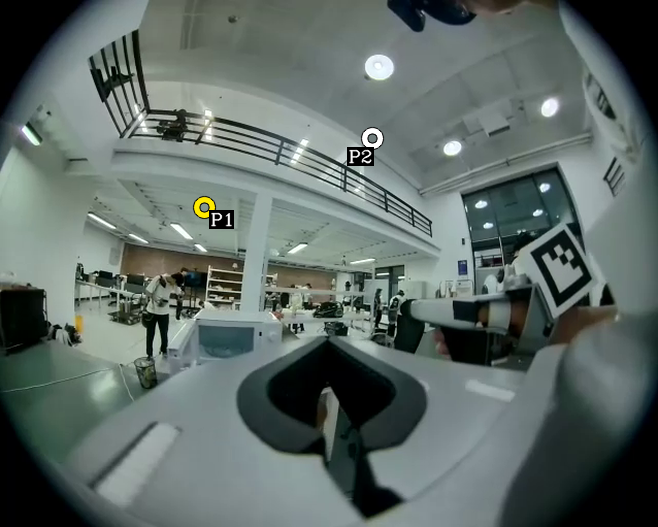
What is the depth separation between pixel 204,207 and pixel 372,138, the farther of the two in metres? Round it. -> Around 0.8 meters.
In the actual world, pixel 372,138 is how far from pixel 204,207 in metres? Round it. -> Around 4.2 meters.
